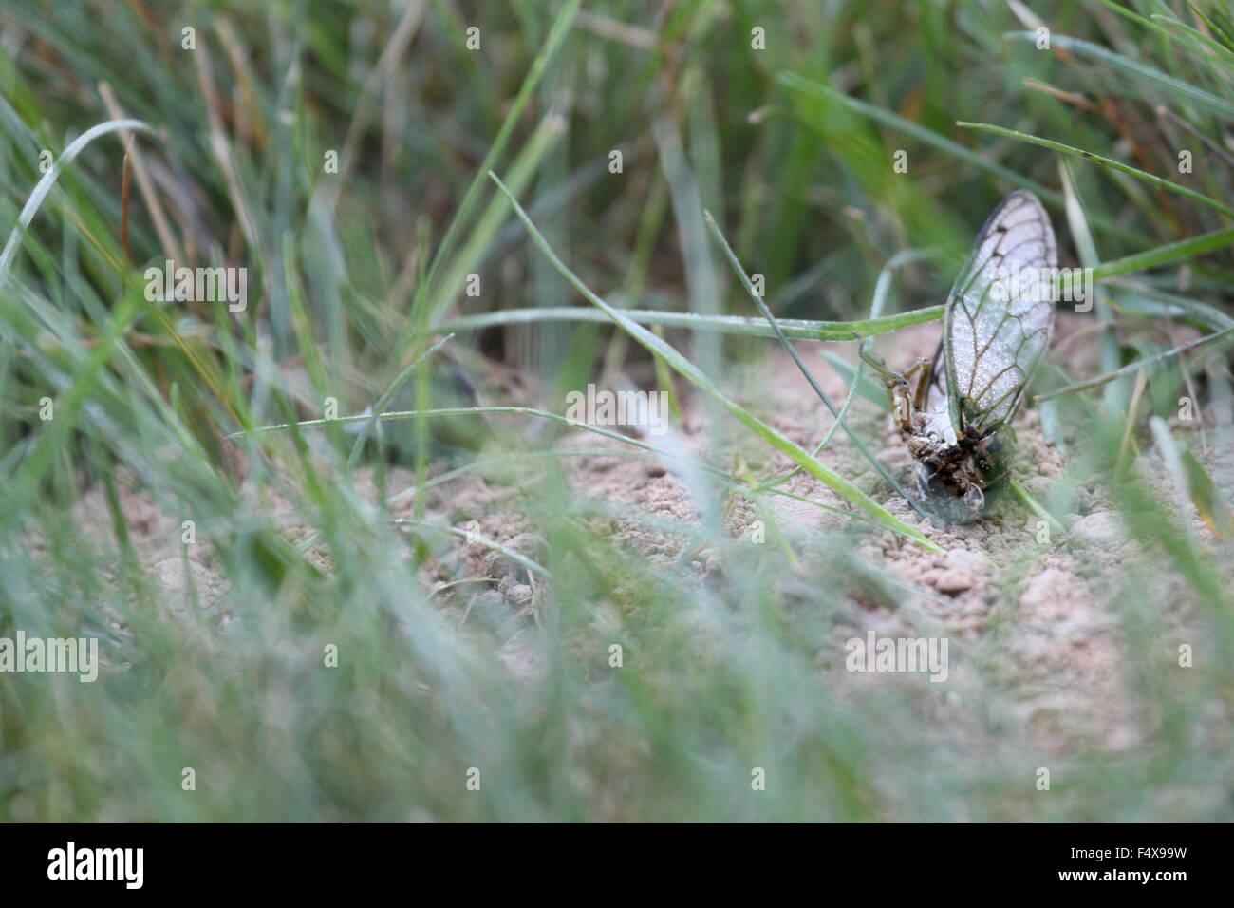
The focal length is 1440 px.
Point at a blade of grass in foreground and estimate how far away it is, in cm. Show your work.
Pixel: (704, 320)
Endpoints: (435, 331), (942, 316)
Apparent size = sqrt((942 - 435)^2 + (331 - 316)^2) = 507 px
True size: about 5.5 cm
Depth = focal length * true size / apparent size = 1440 * 5.5 / 507 = 15.6 cm
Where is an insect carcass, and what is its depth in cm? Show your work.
Pixel: (981, 361)
Endpoints: (934, 509), (1031, 193)
Apparent size = sqrt((1031 - 934)^2 + (509 - 193)^2) = 331 px
True size: about 3.4 cm
Depth = focal length * true size / apparent size = 1440 * 3.4 / 331 = 14.8 cm
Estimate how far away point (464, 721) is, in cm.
12.8
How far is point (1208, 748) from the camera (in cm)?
12.3
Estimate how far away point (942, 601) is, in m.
0.138
